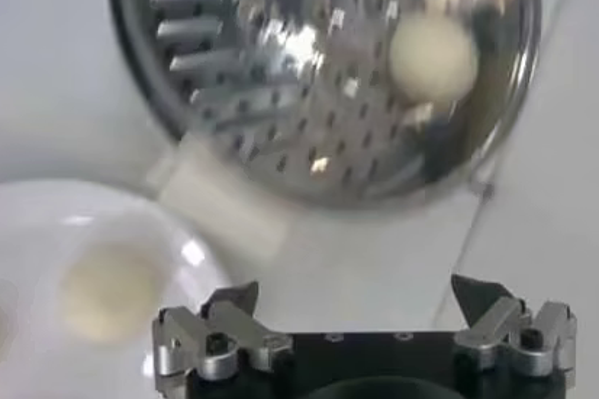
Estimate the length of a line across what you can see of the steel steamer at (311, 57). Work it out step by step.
Actual size ≈ 27.6 cm
Opposite edges: (126, 57), (537, 57)
Apparent size = 537 − 126 = 411 px
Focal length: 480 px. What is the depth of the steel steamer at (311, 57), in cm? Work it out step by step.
Depth = focal length × actual size ÷ apparent size = 480 × 27.6 ÷ 411 = 32.2 cm
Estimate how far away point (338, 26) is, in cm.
36.9
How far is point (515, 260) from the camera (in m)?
0.589
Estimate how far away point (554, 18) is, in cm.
62.8
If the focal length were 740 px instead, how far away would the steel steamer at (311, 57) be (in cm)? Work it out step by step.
Depth = focal length × actual size ÷ apparent size = 740 × 27.6 ÷ 411 = 49.7 cm
